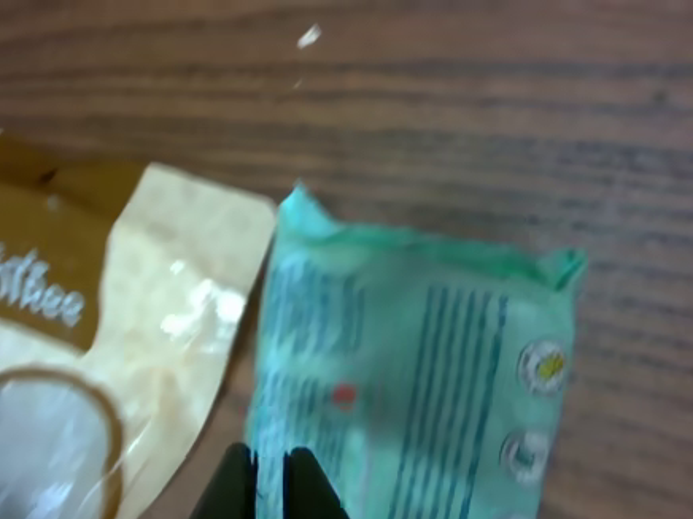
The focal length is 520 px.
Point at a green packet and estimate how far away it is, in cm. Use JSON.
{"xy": [418, 395], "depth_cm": 11.7}
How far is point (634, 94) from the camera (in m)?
0.132
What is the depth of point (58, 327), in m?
0.164
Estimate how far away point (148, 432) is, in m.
0.155
